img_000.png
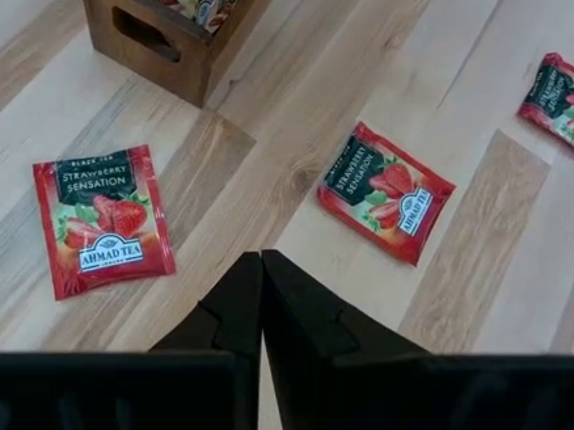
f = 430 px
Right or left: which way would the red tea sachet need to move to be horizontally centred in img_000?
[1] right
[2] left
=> [1]
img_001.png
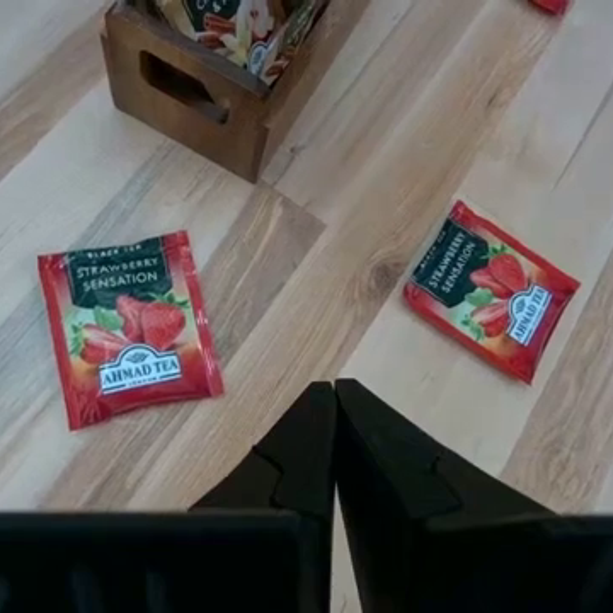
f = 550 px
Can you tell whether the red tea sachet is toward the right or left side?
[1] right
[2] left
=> [2]
